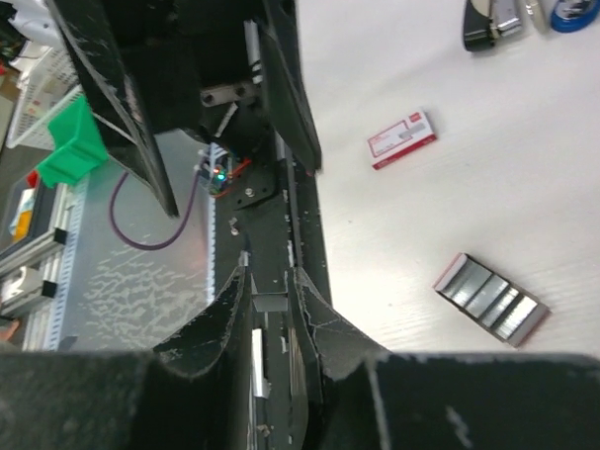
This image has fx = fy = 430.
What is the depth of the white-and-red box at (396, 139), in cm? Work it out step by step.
Physical size ≈ 6.4 cm
Opposite edges: (371, 153), (429, 123)
Size in pixels = √((429 − 371)² + (153 − 123)²) = 65 px
Depth = focal length × physical size ÷ size in pixels = 430 × 6.4 ÷ 65 = 42.3 cm
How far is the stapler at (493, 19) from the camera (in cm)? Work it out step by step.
Physical size ≈ 5.0 cm
Opposite edges: (464, 19), (520, 19)
Size in pixels = 520 − 464 = 56 px
Depth = focal length × physical size ÷ size in pixels = 430 × 5.0 ÷ 56 = 38.4 cm
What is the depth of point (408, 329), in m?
0.370
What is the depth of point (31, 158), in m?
3.359
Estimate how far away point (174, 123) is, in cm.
24.1
